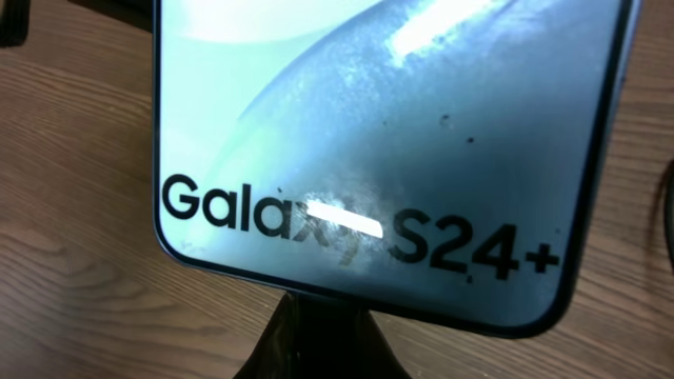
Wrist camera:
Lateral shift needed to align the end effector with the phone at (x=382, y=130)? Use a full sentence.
To be in line with the phone at (x=382, y=130), the fingertips should slide 0.008 meters to the right.
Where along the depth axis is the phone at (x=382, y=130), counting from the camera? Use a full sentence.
Looking through the camera, the phone at (x=382, y=130) is about 0.053 meters away.
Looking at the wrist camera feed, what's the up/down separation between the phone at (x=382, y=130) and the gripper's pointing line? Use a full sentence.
In the gripper's own frame, the phone at (x=382, y=130)'s up/down displacement from the approach line is 0.057 meters up.
